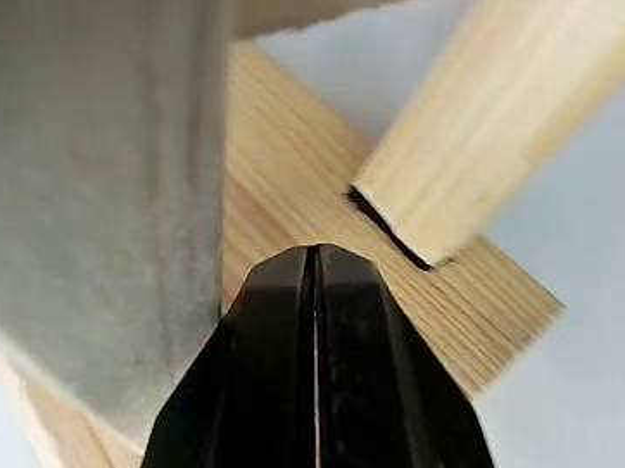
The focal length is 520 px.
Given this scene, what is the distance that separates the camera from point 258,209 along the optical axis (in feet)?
0.614

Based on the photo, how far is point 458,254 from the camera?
0.197m

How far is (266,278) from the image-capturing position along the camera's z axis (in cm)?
7.9

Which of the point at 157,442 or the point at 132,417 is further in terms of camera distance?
the point at 132,417

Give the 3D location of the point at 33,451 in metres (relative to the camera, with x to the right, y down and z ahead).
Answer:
(-0.068, 0.053, 0.127)

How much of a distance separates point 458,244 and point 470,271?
0.055 feet

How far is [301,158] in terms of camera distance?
20.9 centimetres

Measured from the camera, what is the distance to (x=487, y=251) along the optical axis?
202 mm

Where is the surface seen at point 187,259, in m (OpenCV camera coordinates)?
(-0.016, 0.003, 0.068)

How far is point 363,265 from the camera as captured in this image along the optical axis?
83 mm

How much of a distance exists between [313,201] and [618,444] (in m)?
0.123

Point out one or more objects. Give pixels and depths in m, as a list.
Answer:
- seat board (297, 156): 0.209 m

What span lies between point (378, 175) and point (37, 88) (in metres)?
0.150

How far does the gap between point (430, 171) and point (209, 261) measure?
0.112 meters

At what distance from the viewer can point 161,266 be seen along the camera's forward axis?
0.066m

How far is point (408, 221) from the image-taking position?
182 millimetres
